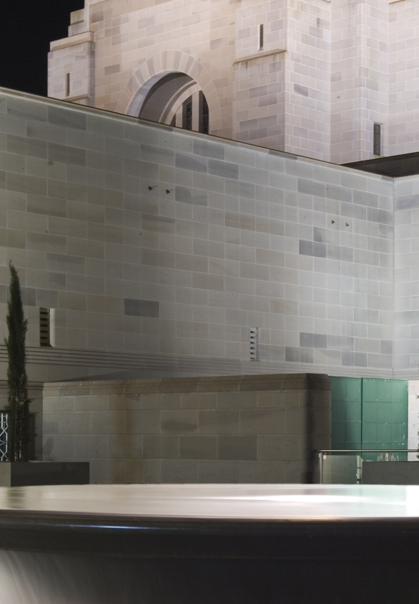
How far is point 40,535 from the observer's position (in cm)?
308

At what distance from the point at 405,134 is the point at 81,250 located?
1231 cm

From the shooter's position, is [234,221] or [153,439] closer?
[153,439]

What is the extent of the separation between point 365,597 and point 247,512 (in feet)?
2.67

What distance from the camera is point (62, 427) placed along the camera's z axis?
22143 millimetres

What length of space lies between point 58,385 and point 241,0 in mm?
15416

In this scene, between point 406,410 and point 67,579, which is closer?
point 67,579

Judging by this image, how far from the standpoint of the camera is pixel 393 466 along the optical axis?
1434 centimetres

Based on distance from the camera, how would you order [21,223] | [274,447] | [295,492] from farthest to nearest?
[21,223] > [274,447] > [295,492]

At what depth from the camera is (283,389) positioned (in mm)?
18642

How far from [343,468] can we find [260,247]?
38.7ft

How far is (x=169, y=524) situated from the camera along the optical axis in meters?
2.87

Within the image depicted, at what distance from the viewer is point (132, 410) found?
21044 millimetres

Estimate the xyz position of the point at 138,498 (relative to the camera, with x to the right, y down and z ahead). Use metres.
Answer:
(-0.29, 0.79, 5.01)

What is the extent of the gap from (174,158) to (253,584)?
77.2 feet

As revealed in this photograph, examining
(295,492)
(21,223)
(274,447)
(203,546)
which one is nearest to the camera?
(203,546)

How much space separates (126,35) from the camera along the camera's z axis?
125 ft

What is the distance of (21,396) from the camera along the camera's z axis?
2045 cm

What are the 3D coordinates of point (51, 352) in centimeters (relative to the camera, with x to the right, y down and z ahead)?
(-299, 98, 2409)

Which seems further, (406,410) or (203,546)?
(406,410)

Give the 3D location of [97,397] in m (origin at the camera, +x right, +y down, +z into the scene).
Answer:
(-1.93, 1.65, 21.61)

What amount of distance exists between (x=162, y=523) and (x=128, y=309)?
22.5 meters

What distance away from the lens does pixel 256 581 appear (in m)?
2.91
